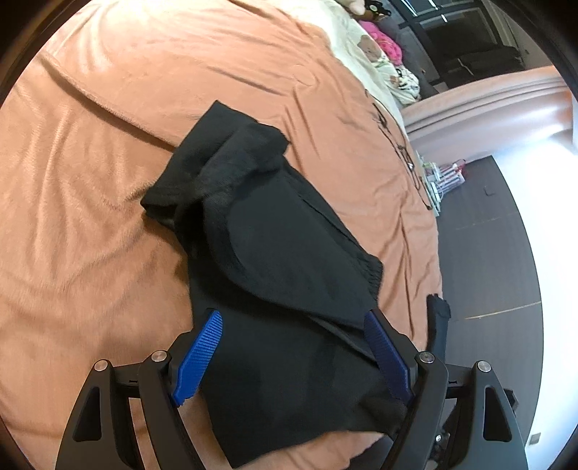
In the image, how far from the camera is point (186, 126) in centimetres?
14.9

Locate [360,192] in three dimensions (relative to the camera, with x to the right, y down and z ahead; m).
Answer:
(0.119, -0.093, 0.351)

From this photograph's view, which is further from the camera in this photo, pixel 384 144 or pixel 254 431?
pixel 384 144

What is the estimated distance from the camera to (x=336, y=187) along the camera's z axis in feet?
0.968

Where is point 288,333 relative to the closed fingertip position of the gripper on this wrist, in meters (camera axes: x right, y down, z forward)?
(-0.001, 0.026, 0.018)

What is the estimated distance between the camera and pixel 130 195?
10.9cm

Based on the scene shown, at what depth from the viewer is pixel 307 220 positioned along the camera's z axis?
16.1 centimetres

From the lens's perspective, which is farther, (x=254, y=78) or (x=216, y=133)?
(x=254, y=78)

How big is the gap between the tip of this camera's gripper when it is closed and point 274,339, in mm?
32

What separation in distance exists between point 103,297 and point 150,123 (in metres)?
0.127

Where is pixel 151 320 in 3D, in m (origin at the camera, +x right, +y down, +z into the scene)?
(-0.077, 0.041, 0.101)

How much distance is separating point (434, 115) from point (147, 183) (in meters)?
1.698

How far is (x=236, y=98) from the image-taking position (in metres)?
0.199

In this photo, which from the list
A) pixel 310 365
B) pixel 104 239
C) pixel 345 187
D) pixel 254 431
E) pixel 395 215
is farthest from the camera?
pixel 395 215

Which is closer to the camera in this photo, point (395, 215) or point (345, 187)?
point (345, 187)

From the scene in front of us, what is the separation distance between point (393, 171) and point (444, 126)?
1229 mm

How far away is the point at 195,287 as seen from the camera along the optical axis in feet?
0.425

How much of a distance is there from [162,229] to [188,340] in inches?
3.06

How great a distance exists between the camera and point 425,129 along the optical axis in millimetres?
1204

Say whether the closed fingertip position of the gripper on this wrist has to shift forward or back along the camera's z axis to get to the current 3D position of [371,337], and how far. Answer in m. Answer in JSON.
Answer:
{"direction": "back", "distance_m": 0.039}

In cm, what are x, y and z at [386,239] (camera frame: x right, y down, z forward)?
(17.7, -1.4, 37.8)

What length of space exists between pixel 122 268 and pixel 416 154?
177.9 cm

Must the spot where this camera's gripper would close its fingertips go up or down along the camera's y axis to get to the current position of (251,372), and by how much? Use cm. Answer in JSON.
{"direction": "down", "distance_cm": 4.6}

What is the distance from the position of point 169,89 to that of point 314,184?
19.2 centimetres

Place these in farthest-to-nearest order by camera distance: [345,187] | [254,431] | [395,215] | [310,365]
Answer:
[395,215] > [345,187] > [310,365] > [254,431]

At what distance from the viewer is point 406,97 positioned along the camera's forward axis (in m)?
1.134

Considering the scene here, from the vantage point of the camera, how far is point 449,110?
3.288 ft
